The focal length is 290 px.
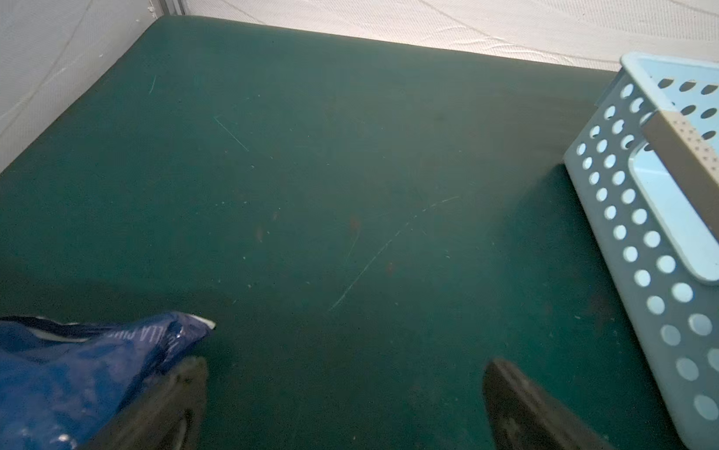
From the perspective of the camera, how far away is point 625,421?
0.16 m

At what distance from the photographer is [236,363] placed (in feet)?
0.49

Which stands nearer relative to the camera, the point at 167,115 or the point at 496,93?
the point at 167,115

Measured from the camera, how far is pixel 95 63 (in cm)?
28.8

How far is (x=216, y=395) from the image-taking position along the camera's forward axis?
5.53 inches

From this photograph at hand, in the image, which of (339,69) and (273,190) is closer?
(273,190)

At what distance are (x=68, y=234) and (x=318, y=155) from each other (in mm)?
169

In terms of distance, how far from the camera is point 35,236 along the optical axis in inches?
6.76

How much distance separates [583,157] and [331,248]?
197 millimetres

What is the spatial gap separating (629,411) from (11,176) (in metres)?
0.40

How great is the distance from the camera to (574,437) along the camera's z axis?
67 millimetres

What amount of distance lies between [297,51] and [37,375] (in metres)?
0.33

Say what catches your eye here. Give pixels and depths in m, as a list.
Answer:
- light blue perforated plastic basket (679, 274): 0.154 m
- crinkled blue foil snack bag (43, 386): 0.092 m

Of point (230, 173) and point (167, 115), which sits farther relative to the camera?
point (167, 115)

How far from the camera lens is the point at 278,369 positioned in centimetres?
14.9

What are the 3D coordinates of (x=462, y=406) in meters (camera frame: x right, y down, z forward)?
(0.050, 0.082, 0.151)

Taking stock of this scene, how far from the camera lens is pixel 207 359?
0.486 ft

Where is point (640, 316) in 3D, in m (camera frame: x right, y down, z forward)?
(0.154, 0.047, 0.173)
